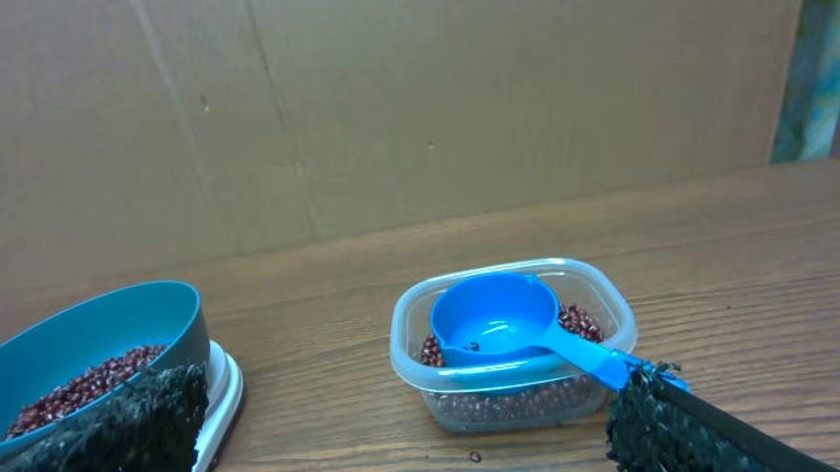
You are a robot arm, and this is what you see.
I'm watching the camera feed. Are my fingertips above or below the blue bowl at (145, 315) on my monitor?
below

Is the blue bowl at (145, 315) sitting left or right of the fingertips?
left

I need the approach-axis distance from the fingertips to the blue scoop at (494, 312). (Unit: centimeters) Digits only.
21

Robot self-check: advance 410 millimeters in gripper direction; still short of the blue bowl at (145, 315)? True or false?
false

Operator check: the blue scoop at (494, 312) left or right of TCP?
right

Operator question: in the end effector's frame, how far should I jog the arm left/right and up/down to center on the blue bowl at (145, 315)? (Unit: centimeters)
24 to the left, 15 down

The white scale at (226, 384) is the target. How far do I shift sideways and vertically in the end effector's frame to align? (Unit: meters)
0.16 to the left, 0.19 down

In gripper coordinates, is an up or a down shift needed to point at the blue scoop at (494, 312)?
down

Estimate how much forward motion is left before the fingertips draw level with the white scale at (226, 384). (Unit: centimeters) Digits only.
20

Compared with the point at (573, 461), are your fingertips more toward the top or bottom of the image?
top

